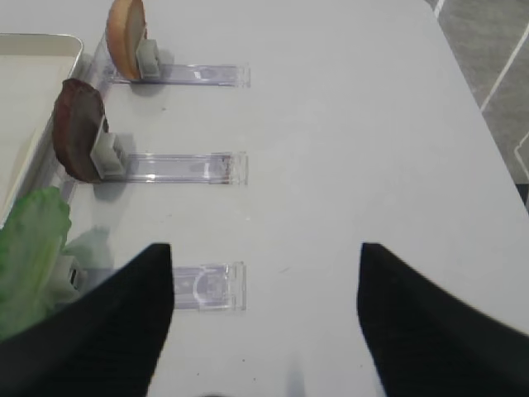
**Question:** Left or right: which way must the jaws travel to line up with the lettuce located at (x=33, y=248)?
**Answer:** left

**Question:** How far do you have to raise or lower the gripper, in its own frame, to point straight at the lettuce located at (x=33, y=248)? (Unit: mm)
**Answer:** down by 70 mm

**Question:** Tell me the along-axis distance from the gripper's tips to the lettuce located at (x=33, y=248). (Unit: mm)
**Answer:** 132 mm

